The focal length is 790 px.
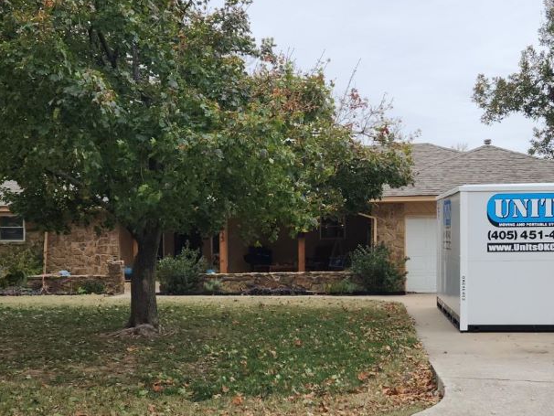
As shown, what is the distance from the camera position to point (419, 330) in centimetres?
1276

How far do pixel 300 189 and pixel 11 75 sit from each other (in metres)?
4.68

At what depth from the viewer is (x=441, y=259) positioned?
15724mm

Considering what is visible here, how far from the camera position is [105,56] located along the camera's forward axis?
438 inches

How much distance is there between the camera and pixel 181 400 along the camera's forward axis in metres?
8.47

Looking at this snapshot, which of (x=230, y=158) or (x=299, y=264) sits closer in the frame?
(x=230, y=158)

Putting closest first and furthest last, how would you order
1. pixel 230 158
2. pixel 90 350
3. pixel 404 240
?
pixel 230 158, pixel 90 350, pixel 404 240

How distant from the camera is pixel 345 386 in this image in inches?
349

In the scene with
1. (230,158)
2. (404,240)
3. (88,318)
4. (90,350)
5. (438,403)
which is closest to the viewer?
(438,403)

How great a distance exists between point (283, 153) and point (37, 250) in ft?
51.0

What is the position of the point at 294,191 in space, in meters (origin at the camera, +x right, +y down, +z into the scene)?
(0.26, -0.23, 11.33)

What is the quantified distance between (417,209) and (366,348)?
1035 cm

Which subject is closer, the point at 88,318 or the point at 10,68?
the point at 10,68

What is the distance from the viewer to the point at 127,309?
1675 cm

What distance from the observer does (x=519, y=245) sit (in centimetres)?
1194

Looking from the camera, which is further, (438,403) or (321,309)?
(321,309)

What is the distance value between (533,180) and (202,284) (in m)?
9.27

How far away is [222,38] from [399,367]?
19.1 ft

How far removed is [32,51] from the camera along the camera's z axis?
925 centimetres

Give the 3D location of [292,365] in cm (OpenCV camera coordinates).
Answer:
(21, 204, 1023)

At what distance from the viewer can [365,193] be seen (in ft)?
61.2

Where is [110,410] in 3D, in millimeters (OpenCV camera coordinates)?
(-1672, 2030, 7995)

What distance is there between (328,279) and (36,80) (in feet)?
41.1
